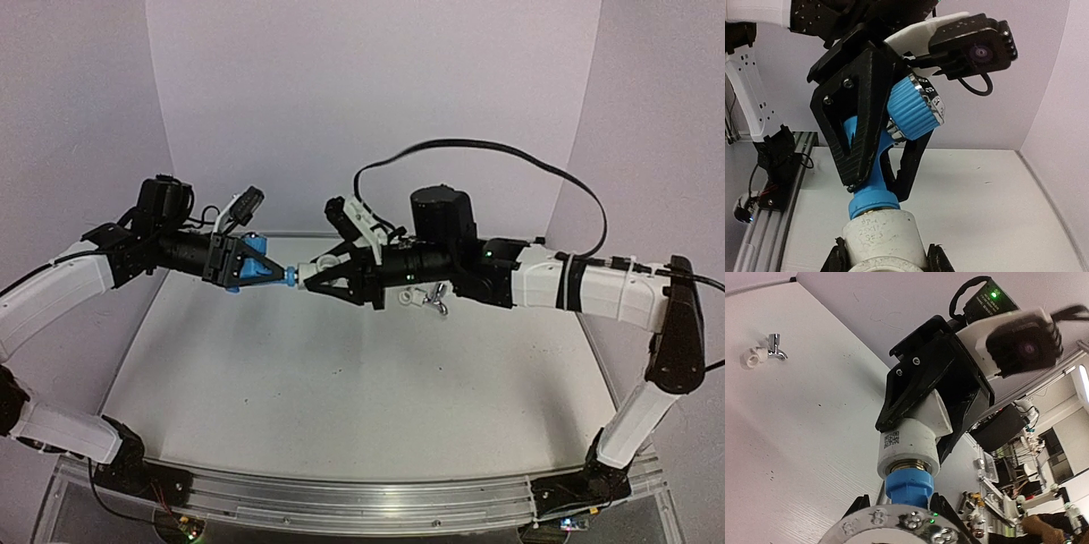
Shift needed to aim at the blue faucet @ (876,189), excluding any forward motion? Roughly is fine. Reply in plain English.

In the wrist camera view, aligning the jaws with the blue faucet @ (876,189) takes a move of 1 centimeter left and 2 centimeters up.

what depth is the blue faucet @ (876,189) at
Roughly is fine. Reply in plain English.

Looking through the camera, the blue faucet @ (876,189) is about 11 centimeters away.

